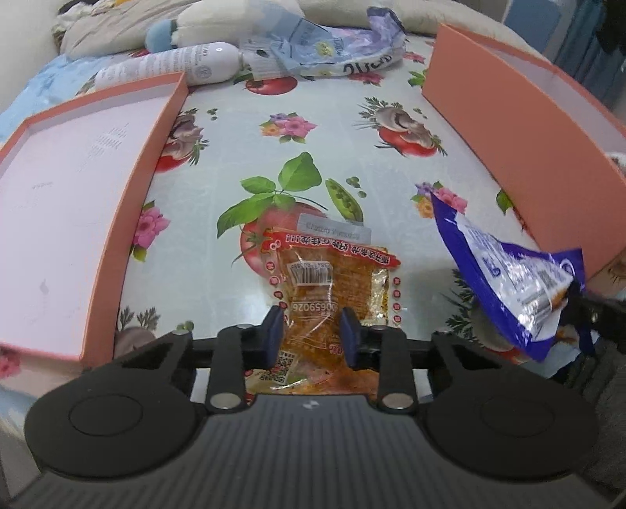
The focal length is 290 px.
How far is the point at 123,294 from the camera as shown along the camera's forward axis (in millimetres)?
175

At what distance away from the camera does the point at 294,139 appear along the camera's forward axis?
0.281m

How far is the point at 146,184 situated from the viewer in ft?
0.738

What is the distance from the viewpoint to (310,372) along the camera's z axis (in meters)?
0.144

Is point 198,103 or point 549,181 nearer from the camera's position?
point 549,181

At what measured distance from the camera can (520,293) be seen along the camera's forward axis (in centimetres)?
13.8

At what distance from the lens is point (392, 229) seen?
0.225 metres

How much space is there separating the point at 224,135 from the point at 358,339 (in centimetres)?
25.6

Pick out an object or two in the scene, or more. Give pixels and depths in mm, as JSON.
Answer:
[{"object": "shallow pink box lid", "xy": [78, 204], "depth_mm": 215}, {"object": "flowered desk", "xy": [320, 157], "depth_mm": 268}, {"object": "deeper pink box", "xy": [527, 157], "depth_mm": 221}, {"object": "orange snack packet", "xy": [332, 282], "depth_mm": 162}, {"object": "small grey label", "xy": [334, 231], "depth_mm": 177}]

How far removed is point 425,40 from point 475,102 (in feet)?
1.479

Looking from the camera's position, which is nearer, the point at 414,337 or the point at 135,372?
the point at 135,372

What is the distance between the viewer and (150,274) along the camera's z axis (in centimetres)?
18.6

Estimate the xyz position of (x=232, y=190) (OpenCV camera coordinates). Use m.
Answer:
(-0.068, -0.047, 0.236)

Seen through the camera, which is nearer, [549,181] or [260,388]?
[260,388]

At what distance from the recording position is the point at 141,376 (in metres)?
0.061

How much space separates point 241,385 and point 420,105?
0.403 m

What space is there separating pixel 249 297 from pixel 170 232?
84 mm

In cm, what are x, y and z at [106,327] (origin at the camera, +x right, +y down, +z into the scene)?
(-13.1, 5.1, 14.7)
